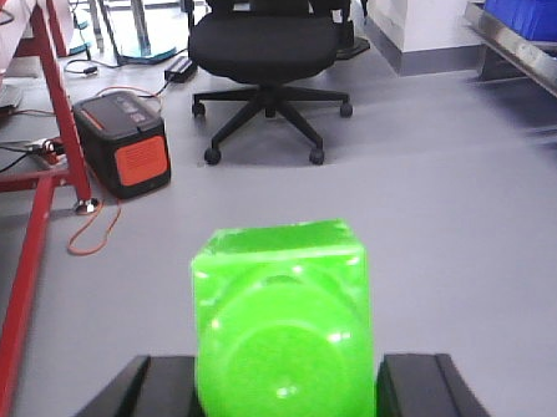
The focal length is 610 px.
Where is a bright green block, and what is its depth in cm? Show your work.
Location: (280, 291)
Opposite edges: (197, 388), (373, 381)
Apparent span = sqrt((373 - 197)**2 + (388 - 381)**2) = 176 px
Real span ~ 2.7 cm
Depth = focal length * real span / apparent span = 610 * 2.7 / 176 = 9.4 cm
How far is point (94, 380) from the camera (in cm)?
147.4
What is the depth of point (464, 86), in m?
2.683
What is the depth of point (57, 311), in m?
1.659
